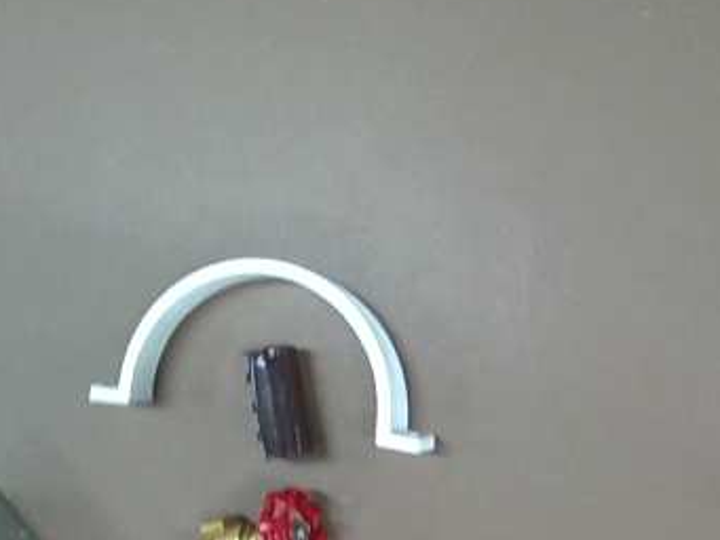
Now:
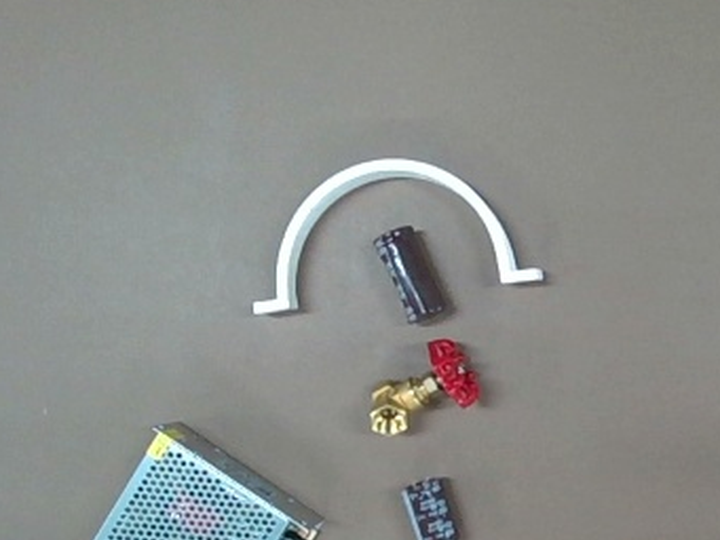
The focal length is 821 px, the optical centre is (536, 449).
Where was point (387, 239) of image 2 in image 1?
[257, 356]
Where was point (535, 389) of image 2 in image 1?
out of view
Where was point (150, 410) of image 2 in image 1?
out of view
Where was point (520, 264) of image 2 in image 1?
[412, 422]
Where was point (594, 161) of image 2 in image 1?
[531, 323]
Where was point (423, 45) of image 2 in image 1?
[364, 133]
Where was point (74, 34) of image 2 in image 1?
out of view
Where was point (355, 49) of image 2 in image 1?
[285, 118]
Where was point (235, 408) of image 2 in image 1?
[58, 491]
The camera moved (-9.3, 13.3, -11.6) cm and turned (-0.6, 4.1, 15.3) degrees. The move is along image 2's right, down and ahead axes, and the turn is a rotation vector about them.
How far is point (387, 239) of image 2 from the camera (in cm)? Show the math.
In image 1: (257, 356)
Lens distortion: small
Corrected for the turn = (257, 356) rotated by (0.6, -4.1, -15.3) degrees = (174, 432)
Disparity in x = 174 - 387 = -213 px
Pixels from centre = 174 - 536 = -362 px
Depth = (focal length * move right - pixels from centre * move ahead) / disparity = (821 * (-9.3) - (-362) * (-11.6)) / (-213) = (-7635.3 - 4199.2) / (-213) = -11834.5 / (-213) = 55.6 cm
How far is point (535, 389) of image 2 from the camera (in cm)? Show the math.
In image 1: out of view, so can't triangulate
Estimated depth ≈ 58.7 cm
